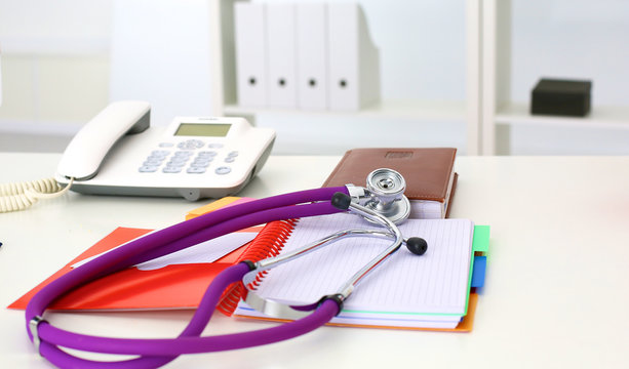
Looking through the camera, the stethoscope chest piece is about 98.3 centimeters away.
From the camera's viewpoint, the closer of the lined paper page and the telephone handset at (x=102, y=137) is the lined paper page.
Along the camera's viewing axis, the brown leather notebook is 109.0 centimeters out.
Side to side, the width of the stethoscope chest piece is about 4.0 centimeters.
